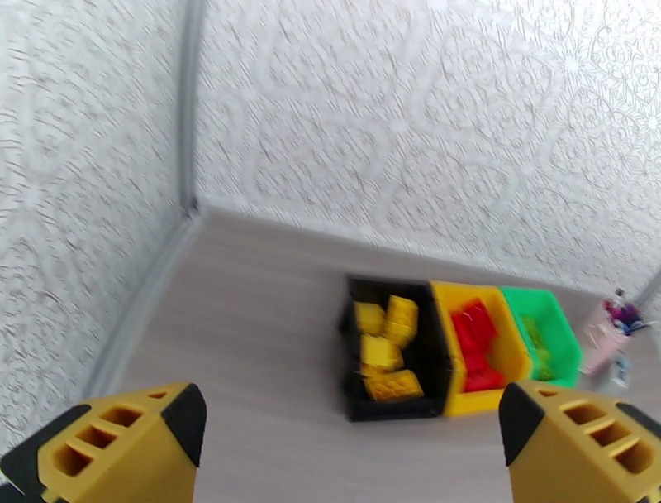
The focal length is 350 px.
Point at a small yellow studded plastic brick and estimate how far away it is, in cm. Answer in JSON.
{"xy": [402, 309], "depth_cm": 45.2}
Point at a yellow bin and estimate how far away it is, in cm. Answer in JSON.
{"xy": [508, 356], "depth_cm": 42.8}
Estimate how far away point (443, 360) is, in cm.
38.3
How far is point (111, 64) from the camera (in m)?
0.295
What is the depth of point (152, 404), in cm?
7.1
